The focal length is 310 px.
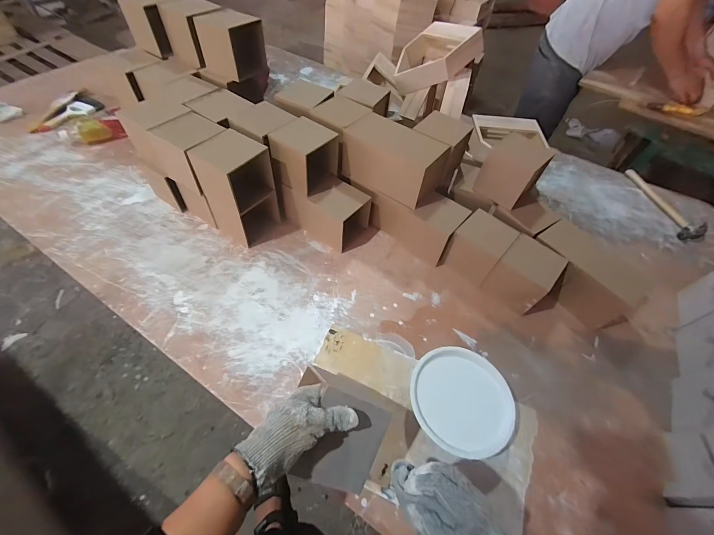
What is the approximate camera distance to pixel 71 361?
4.159ft

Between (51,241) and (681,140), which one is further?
(681,140)

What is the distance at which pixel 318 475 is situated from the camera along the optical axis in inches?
15.06

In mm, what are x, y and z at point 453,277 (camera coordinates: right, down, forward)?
(231, 24, 734)

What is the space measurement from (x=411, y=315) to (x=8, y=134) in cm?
126.5

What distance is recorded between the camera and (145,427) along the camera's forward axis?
1.122m

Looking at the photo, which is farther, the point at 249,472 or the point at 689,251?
the point at 689,251

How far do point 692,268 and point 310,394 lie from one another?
998 mm

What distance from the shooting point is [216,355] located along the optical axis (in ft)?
1.919

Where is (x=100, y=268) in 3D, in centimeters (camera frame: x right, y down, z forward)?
(-55.9, 0.3, 67.2)

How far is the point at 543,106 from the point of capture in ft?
4.968

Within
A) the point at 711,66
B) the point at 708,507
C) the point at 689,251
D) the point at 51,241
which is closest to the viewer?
the point at 708,507

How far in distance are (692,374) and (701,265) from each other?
0.383 meters

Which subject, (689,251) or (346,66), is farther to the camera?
(346,66)

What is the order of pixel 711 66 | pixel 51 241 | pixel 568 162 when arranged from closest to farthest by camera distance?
1. pixel 51 241
2. pixel 568 162
3. pixel 711 66

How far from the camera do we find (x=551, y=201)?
94.0cm

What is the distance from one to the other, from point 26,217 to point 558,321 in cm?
127.7

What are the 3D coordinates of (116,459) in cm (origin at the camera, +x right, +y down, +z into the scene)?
(-83.2, 66.4, 106.5)

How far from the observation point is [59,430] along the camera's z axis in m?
1.099

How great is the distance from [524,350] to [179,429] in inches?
46.25

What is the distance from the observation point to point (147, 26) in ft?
2.523

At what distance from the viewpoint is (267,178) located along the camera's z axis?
0.667 metres

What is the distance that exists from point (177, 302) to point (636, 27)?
6.231 feet
